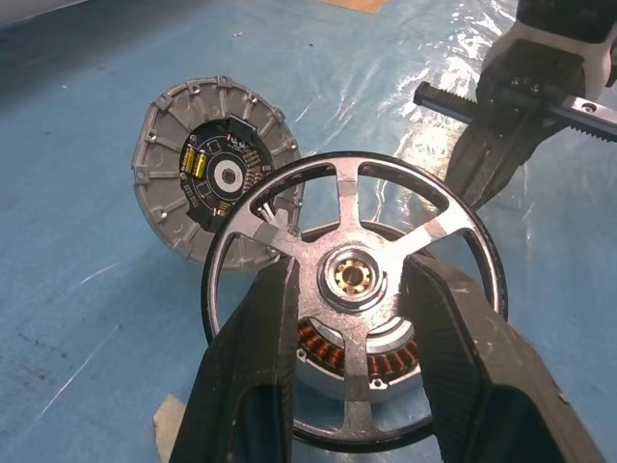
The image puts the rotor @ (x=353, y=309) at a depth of nine centimetres.
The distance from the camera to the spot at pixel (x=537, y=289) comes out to twenty-four centimetres.
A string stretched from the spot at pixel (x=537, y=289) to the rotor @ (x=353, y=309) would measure twenty centimetres.
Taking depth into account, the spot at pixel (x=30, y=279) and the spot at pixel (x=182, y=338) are ten centimetres apart.
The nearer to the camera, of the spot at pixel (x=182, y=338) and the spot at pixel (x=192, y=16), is the spot at pixel (x=182, y=338).
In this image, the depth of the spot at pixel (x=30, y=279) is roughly twenty-one centimetres.
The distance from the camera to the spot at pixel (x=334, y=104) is thirty-six centimetres.
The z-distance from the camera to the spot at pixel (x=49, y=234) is twenty-three centimetres.
